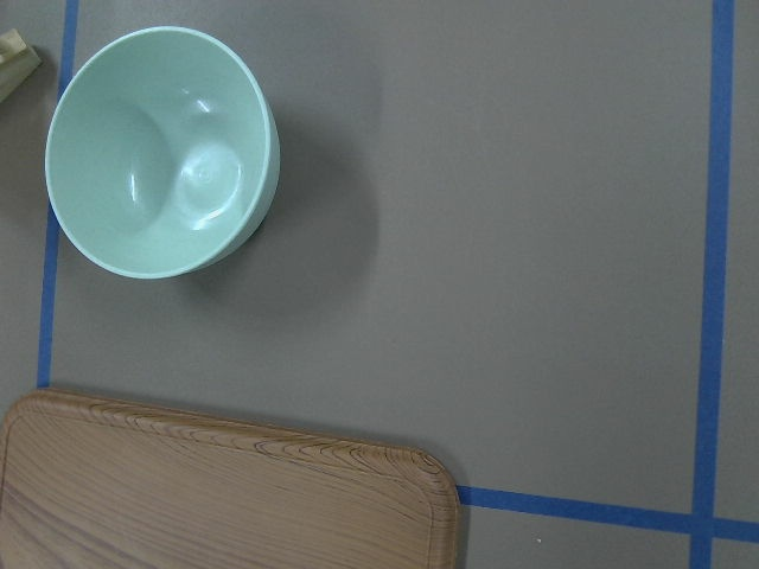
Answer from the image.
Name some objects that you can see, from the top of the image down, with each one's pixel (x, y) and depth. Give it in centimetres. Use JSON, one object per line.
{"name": "beige plastic object", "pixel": [18, 59], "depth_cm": 36.6}
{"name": "light green bowl", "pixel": [163, 155], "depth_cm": 34.4}
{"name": "brown wooden tray", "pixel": [87, 481], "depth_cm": 34.0}

